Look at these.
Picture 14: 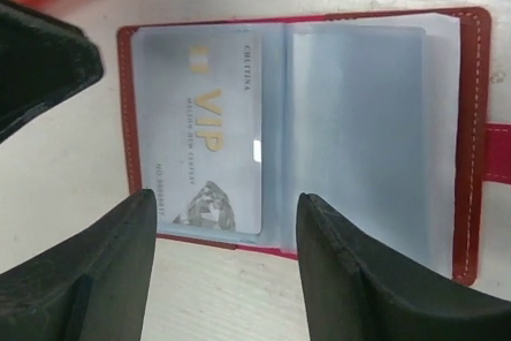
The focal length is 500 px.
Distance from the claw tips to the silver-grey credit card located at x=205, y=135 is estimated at 3.1 in.
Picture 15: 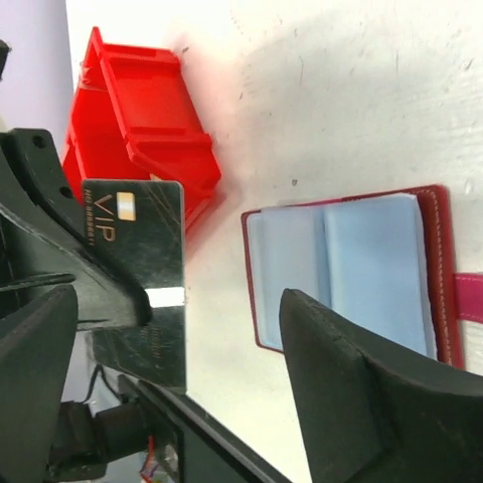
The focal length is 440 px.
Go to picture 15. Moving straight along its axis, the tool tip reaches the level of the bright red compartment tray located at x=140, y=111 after 8.8 in.
